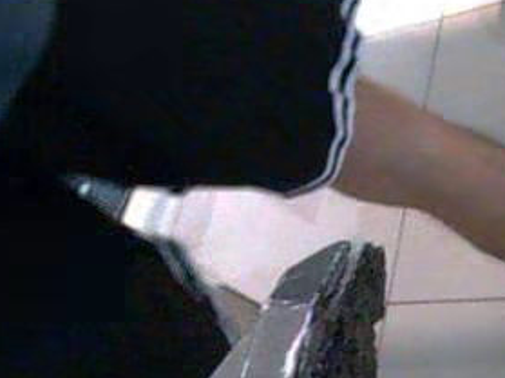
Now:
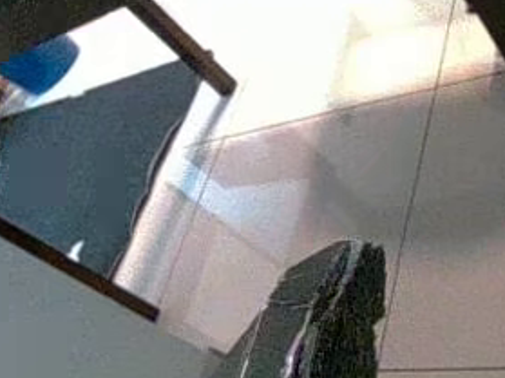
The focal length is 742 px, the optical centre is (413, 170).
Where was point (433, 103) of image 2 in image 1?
[440, 33]
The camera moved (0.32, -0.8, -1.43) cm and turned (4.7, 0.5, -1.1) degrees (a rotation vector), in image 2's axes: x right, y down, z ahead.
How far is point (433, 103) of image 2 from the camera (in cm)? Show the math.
Match in image 1: (440, 33)
Lens distortion: small
Corrected for the turn = (440, 33) rotated by (-4.7, -0.5, 1.1) degrees = (435, 96)
Parallax in y = 96 − 103 = -7 px, too small to triangulate
Depth ≈ 124.0 cm
